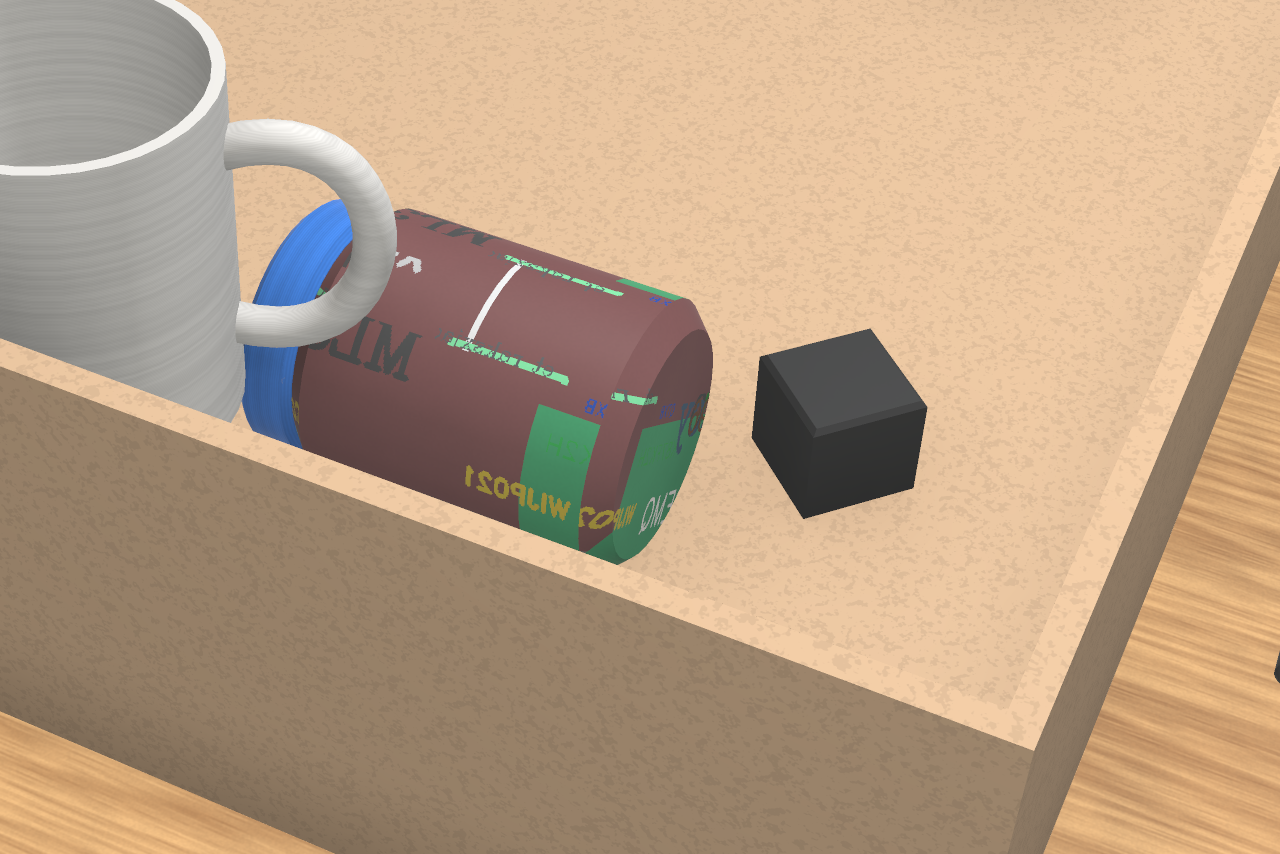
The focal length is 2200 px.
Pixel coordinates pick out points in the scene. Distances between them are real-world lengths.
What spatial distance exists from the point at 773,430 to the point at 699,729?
0.578ft

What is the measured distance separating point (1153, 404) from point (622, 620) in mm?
118

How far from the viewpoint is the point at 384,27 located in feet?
2.378

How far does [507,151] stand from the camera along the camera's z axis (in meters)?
0.678

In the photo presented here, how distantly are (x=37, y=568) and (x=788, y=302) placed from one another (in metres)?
0.244

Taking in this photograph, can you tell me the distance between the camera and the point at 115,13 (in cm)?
49.7

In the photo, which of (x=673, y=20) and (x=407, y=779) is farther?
(x=673, y=20)

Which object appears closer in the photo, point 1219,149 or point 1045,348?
point 1045,348

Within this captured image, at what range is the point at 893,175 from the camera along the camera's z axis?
26.65 inches

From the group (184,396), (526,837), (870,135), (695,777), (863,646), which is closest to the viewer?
(695,777)

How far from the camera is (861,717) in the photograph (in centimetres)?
38.4

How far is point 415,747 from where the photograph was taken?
452 millimetres

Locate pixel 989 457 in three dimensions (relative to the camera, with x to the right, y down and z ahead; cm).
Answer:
(9.3, 0.8, 58.9)

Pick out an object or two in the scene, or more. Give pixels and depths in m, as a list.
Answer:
- mug [155,209]: 0.460 m
- jar [492,380]: 0.512 m

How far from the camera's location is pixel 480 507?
0.525 meters

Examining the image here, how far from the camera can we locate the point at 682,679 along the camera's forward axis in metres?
0.399

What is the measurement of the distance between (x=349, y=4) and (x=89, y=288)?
11.53 inches

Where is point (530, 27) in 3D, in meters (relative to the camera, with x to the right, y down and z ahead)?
(-0.036, -0.132, 0.728)
